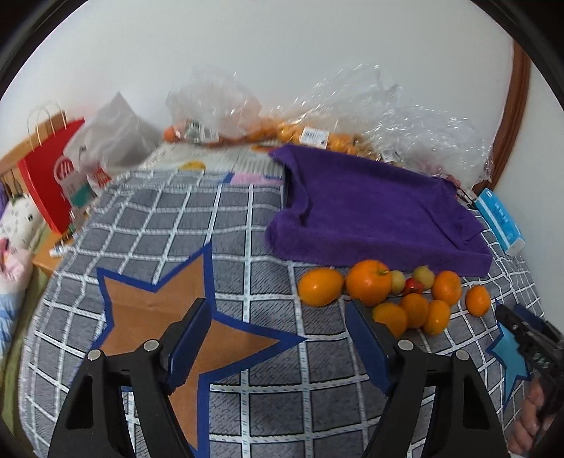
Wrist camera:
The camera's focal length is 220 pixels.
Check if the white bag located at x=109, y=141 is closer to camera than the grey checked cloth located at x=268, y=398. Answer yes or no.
no
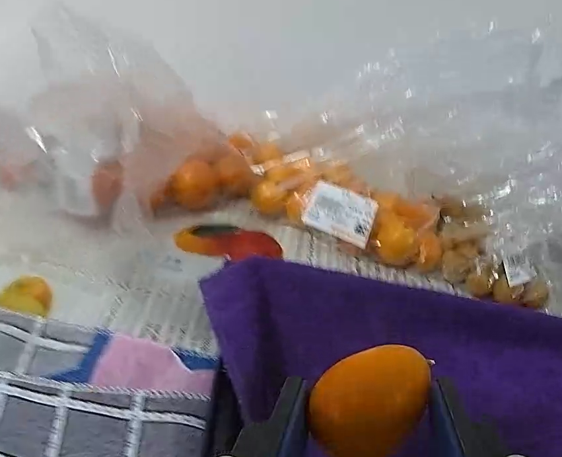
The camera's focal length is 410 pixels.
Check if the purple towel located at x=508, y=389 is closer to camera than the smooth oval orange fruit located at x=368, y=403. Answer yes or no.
no
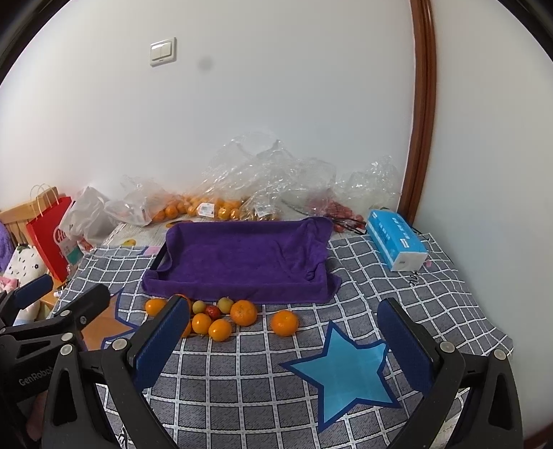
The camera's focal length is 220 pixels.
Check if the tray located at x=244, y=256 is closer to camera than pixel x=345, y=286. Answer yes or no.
no
